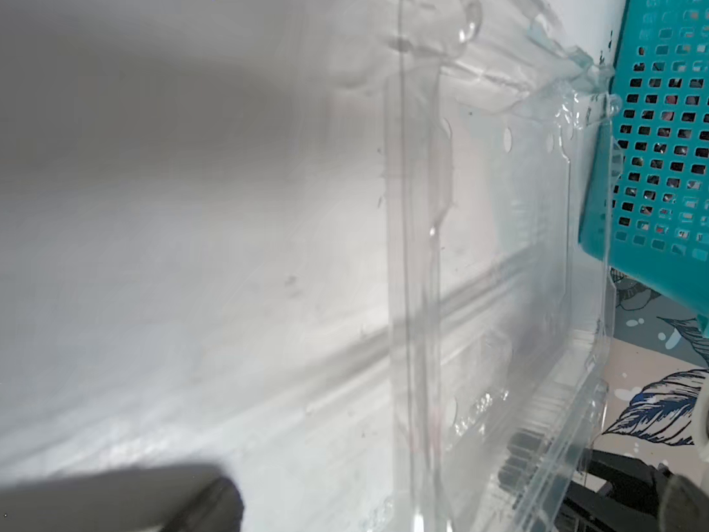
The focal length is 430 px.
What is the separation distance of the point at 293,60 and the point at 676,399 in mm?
665

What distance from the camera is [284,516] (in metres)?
0.12

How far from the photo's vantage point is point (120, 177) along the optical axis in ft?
0.24

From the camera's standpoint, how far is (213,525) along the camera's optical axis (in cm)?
9.4

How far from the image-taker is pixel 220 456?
0.10m

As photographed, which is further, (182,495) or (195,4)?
(182,495)

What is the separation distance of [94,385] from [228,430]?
0.03 m

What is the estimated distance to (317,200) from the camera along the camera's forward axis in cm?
10.3

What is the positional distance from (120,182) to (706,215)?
32.0 centimetres

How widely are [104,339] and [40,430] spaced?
14mm

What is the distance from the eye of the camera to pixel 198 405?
94 mm

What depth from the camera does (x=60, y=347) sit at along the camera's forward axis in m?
0.07

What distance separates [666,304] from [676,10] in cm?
40.5

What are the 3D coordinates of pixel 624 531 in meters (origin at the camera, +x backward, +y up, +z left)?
(-0.193, -0.121, -0.131)

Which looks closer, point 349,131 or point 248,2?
point 248,2

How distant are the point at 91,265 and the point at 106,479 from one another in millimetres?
35

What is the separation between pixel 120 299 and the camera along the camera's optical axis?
7.8 cm

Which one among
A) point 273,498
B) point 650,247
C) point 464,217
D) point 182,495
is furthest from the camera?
point 650,247

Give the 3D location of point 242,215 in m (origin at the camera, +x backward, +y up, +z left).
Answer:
(-0.090, 0.009, 0.020)

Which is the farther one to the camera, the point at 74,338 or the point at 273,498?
the point at 273,498

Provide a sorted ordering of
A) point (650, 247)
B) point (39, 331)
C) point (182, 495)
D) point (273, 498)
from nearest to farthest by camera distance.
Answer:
point (39, 331) < point (182, 495) < point (273, 498) < point (650, 247)

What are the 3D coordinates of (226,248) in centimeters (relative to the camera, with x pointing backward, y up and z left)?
(-8.9, 0.3, 2.3)

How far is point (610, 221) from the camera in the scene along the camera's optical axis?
301 mm
